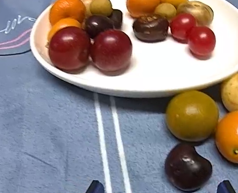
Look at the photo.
> How far into the scene is the point at (63, 140), counting from the camera?
17 centimetres
> How far does the white plate @ (159, 77) lie from the point of view of this shot?
21 centimetres
> From where the camera sits, does the point at (17, 117) lie nearer than the point at (80, 174)? (yes/no)
no
> If I'm looking through this camera, how far away is the point at (36, 85)?
21 centimetres
